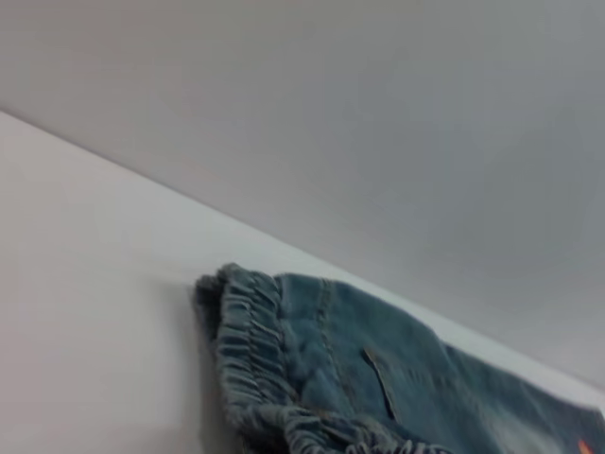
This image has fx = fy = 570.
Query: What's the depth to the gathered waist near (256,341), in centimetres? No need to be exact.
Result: 27 cm
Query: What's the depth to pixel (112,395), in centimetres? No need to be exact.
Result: 22 cm
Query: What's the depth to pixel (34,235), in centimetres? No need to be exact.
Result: 26 cm
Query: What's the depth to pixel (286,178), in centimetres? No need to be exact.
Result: 42 cm
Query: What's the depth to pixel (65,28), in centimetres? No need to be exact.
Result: 32 cm
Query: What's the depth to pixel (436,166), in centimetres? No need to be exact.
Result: 44 cm
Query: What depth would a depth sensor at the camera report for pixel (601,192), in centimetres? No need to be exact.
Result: 50 cm
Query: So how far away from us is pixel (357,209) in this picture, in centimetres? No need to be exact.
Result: 45 cm
